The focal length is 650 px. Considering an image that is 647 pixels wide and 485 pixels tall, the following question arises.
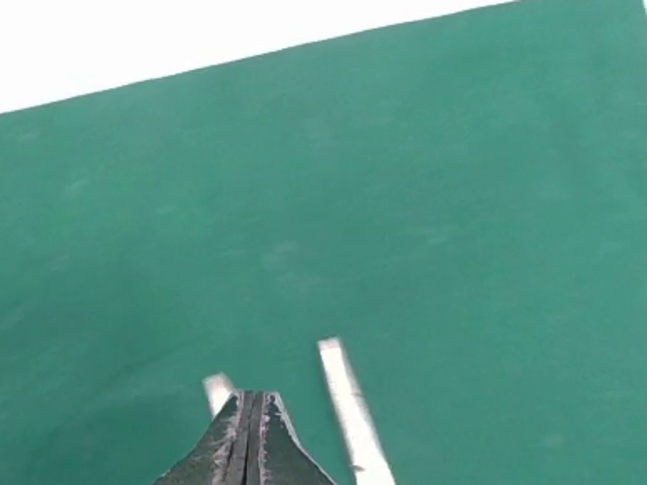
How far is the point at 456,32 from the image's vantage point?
9.27 inches

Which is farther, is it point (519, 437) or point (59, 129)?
point (519, 437)

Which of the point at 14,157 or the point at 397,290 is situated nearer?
the point at 14,157

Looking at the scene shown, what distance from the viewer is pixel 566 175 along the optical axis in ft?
0.799

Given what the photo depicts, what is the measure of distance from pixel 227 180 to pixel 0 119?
0.223 feet

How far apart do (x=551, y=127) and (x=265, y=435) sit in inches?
7.06

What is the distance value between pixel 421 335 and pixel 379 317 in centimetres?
1.6

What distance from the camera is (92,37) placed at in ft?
0.647

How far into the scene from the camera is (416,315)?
220 mm

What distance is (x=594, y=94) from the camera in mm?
251

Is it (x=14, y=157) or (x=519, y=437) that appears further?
(x=519, y=437)

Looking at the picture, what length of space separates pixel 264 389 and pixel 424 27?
0.135 metres

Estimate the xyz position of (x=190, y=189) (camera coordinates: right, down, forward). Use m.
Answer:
(-0.041, -0.016, 0.201)

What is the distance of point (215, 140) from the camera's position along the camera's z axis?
0.205 meters

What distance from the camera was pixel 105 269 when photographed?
191mm

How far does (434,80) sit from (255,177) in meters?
0.073

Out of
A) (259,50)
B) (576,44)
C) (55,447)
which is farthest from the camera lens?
(576,44)

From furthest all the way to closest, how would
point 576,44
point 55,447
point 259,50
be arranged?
point 576,44
point 259,50
point 55,447

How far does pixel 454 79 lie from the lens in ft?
0.766

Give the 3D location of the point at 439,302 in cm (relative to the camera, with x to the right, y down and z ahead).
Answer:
(3.9, 2.1, 22.3)

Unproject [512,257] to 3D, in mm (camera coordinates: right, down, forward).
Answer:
(67, 6, 233)

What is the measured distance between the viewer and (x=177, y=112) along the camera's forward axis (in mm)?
203

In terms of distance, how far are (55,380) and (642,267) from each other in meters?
0.211
